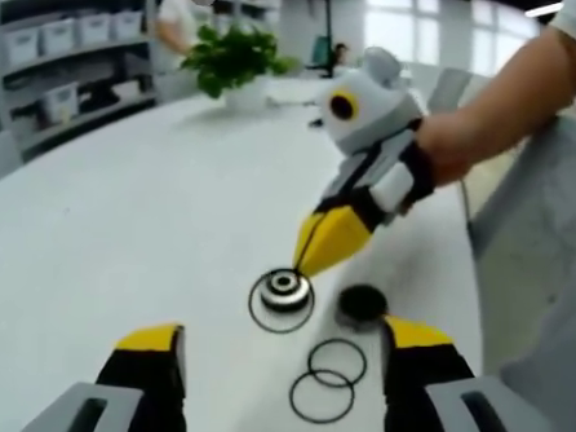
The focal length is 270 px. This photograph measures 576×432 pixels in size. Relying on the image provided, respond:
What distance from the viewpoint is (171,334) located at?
3.63 inches

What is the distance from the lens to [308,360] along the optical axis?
18.4cm

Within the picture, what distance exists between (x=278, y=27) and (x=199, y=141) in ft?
14.036

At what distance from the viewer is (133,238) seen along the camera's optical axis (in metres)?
0.306

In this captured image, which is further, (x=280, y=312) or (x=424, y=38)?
(x=424, y=38)

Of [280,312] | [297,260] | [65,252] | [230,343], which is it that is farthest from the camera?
[65,252]

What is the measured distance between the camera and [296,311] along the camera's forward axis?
0.224 meters

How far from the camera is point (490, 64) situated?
125.16 inches

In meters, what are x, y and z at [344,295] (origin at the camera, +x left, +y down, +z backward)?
(-0.046, 0.065, -0.214)

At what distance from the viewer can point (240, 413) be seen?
148mm

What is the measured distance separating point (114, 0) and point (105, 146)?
220.1 centimetres

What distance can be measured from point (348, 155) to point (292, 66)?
2.098ft

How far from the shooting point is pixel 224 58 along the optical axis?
695 mm

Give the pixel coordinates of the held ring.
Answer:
(253,305)

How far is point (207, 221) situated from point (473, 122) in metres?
0.323

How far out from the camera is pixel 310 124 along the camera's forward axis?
0.683m

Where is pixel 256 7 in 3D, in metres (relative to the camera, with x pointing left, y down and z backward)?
(0.439, -3.032, -3.155)

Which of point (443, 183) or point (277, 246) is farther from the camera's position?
point (277, 246)
